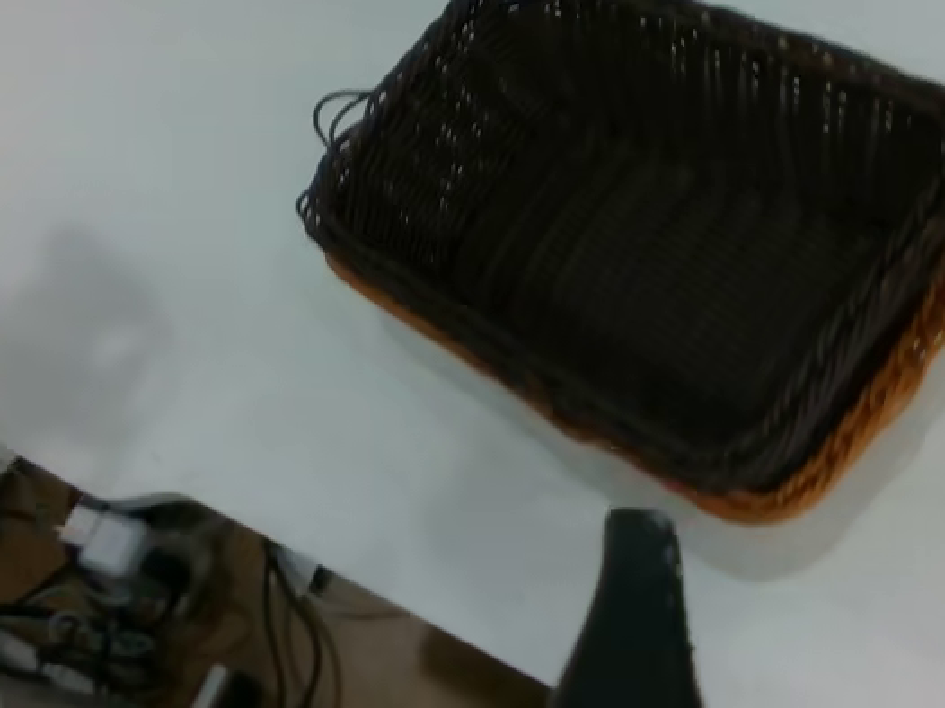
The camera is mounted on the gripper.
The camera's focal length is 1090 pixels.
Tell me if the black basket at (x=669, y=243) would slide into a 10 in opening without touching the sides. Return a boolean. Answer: True
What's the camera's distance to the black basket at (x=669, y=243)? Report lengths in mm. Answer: Approx. 619 mm
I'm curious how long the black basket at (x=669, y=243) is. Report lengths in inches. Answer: Approx. 11.7 in
